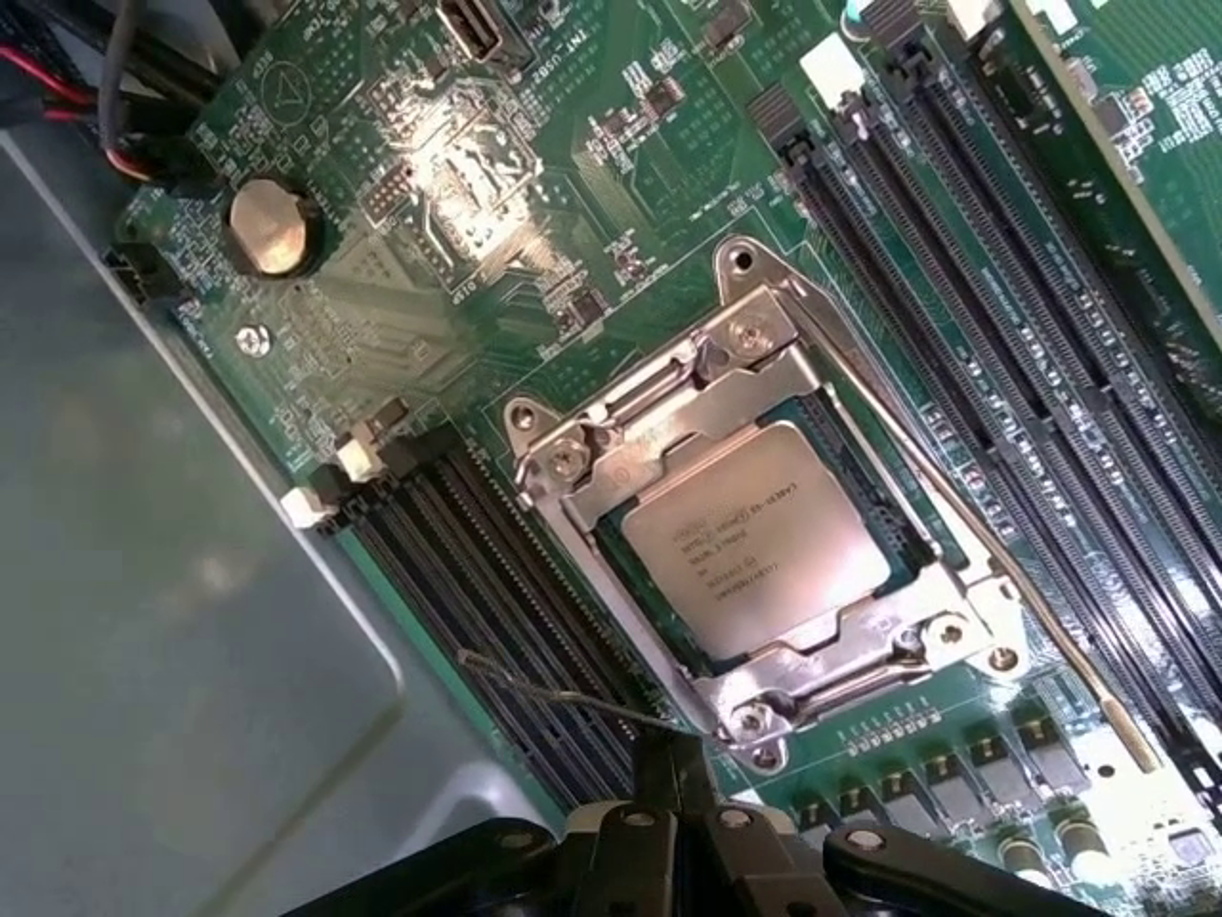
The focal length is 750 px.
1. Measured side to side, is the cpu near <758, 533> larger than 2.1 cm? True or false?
True.
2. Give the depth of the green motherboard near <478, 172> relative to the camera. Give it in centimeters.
Around 15.4 cm.
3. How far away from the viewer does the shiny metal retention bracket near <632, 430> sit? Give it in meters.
Around 0.154 m.
